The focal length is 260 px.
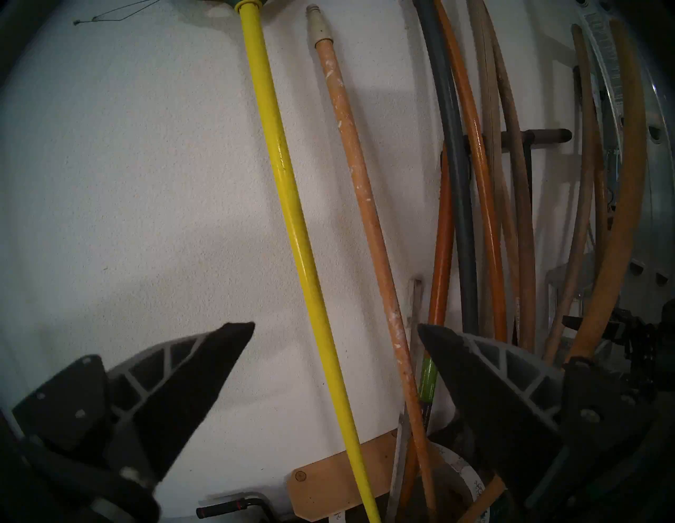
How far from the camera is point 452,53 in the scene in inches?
14.32

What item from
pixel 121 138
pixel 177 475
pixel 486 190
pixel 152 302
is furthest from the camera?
pixel 177 475

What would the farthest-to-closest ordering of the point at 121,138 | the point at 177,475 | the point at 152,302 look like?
the point at 177,475, the point at 152,302, the point at 121,138

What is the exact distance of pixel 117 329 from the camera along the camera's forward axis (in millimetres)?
358

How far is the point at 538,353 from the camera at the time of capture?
2.469ft

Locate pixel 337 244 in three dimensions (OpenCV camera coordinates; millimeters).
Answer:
(3, -27, 447)

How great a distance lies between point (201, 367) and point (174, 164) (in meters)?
0.352

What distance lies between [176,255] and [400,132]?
415 mm

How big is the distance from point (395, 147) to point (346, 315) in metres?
0.321

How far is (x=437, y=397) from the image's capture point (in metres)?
0.680

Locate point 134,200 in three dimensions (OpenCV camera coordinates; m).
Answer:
(-0.281, -0.083, 0.324)

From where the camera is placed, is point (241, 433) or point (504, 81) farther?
point (241, 433)

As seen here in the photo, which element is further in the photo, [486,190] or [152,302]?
[486,190]

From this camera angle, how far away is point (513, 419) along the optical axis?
2.39 inches

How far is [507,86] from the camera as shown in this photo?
0.410m

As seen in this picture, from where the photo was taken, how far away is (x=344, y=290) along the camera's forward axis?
0.479 meters

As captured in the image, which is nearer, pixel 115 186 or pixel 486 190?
pixel 115 186

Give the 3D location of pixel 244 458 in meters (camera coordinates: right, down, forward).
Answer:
(-0.205, 0.448, 0.515)

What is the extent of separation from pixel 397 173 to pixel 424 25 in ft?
0.806

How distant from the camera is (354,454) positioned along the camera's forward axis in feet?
1.212

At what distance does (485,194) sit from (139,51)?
0.561 m

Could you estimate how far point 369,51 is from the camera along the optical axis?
1.227 feet

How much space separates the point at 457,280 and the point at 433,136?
1.034 feet
